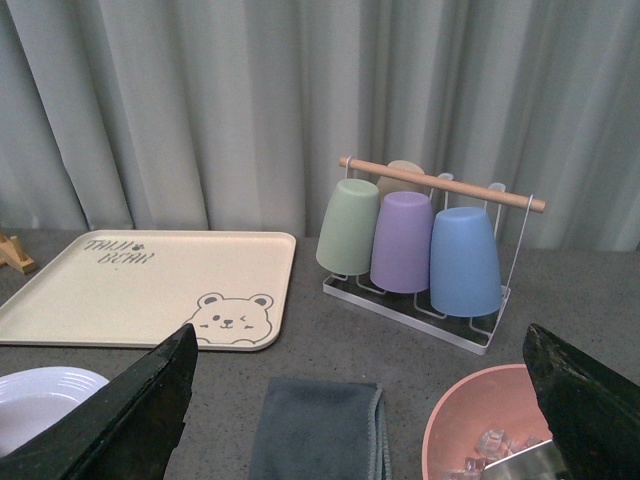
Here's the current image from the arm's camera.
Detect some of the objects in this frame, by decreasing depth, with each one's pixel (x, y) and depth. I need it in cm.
wooden stand: [12, 253], 61.3 cm
cream tray: [117, 288], 58.5 cm
beige cup: [386, 185], 50.5 cm
green cup: [345, 243], 50.0 cm
cup drying rack: [475, 335], 48.5 cm
purple cup: [402, 236], 45.3 cm
blue cup: [465, 279], 42.3 cm
white plate: [32, 401], 38.4 cm
dark gray cloth: [309, 430], 37.6 cm
clear ice cube: [492, 444], 32.7 cm
clear ice cube: [472, 464], 31.8 cm

